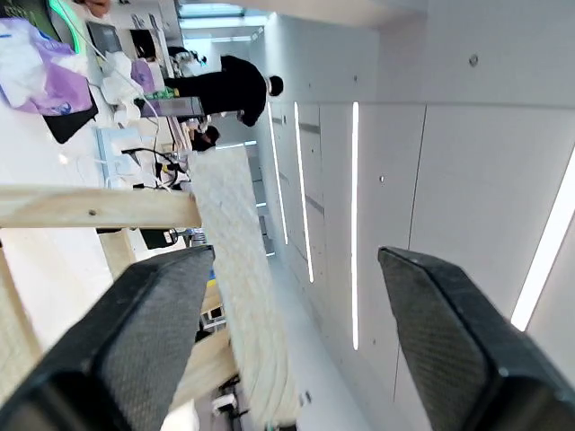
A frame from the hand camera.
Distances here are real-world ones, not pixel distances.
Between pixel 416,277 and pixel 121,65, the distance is 909 mm.
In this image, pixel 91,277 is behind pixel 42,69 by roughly 100 mm.
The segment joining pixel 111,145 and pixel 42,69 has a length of 291 mm.
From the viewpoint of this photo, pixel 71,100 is 396 mm away.
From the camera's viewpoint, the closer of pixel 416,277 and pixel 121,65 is pixel 416,277.
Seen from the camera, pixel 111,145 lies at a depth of 612 mm.
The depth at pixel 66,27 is 538 mm.
